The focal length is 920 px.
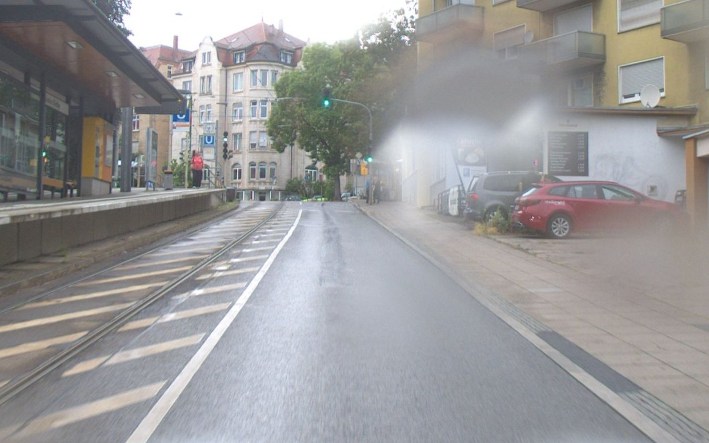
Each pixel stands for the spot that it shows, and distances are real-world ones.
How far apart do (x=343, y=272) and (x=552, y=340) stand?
21.2 ft

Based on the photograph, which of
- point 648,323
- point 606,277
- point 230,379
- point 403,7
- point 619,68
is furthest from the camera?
point 403,7

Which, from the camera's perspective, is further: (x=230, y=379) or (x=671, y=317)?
(x=671, y=317)

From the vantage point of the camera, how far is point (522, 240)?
22042 mm

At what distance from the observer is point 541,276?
14.4 meters

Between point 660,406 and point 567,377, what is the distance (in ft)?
3.41

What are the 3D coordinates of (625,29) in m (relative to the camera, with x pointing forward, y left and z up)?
(36.17, -10.80, 7.27)

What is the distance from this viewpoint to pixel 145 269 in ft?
48.1

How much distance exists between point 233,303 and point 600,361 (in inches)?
185

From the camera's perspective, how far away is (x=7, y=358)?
295 inches

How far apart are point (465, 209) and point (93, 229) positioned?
16361mm

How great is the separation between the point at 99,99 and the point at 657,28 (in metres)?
21.3

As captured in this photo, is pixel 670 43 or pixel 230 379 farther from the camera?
pixel 670 43

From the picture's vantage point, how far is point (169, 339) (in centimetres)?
849

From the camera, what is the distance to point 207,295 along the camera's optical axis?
1164 cm

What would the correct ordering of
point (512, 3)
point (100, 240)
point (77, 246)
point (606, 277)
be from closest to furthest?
point (606, 277) < point (77, 246) < point (100, 240) < point (512, 3)

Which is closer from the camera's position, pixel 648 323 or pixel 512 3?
pixel 648 323

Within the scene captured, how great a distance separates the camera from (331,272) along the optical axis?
48.8 ft

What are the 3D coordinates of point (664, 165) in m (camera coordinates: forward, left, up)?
(33.39, -11.33, 1.96)

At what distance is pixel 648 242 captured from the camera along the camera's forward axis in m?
21.5

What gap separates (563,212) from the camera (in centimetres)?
2359

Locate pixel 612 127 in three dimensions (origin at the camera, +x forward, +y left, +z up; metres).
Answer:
(33.32, -9.43, 3.30)

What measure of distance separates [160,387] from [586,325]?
15.8ft
